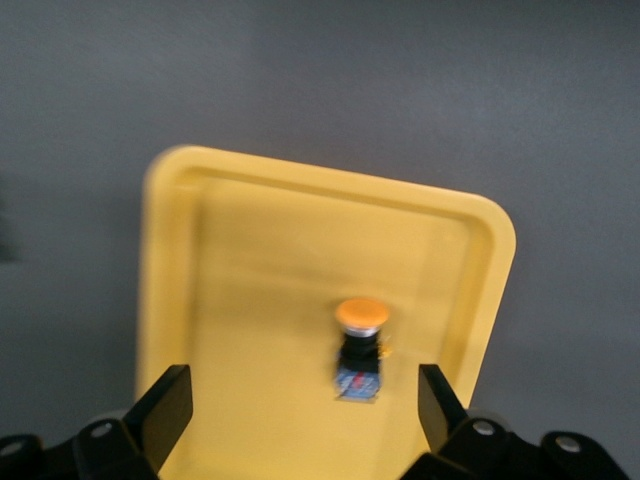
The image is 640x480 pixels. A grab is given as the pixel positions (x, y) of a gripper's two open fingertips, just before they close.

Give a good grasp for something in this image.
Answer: [[330, 208], [338, 153]]

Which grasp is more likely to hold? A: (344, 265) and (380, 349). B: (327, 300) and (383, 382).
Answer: B

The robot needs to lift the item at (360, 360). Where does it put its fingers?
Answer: [[326, 341], [394, 345]]

